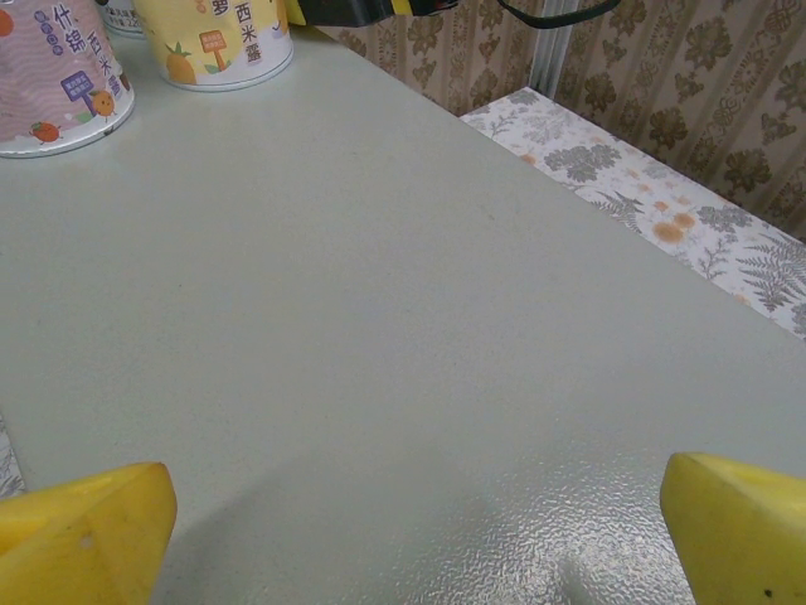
1. A tool is carried from the pink can at (51, 76) straight over to the yellow can at (221, 43). Does it head left or right in the picture?
right
2. If you stood facing the lens, would the yellow can at (221, 43) be on your right compared to the pink can at (51, 76)?
no
